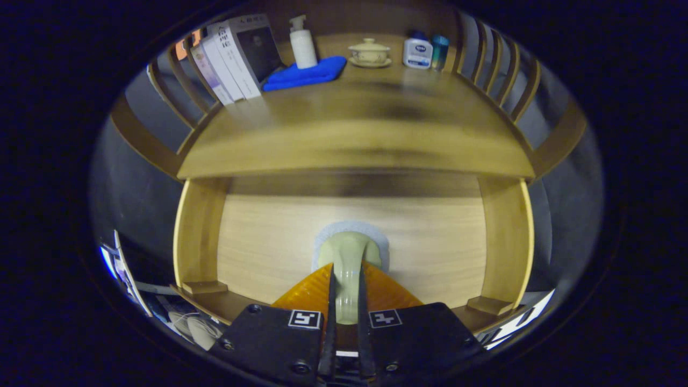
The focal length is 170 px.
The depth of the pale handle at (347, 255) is 5.4 in.
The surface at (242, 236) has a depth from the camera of 9.9 in.
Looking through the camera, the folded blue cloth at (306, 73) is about 8.3 in away.
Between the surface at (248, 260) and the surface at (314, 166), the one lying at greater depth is the surface at (248, 260).
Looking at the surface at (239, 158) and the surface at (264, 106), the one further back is the surface at (264, 106).
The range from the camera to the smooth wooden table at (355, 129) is 6.8 in.
